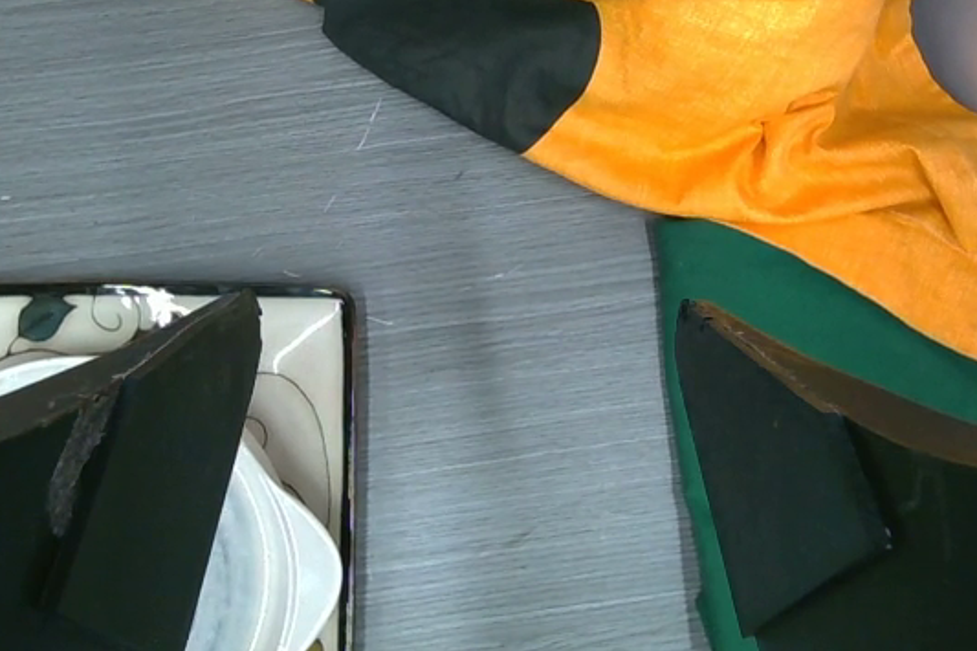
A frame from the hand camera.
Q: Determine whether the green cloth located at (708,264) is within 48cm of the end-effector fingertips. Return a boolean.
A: true
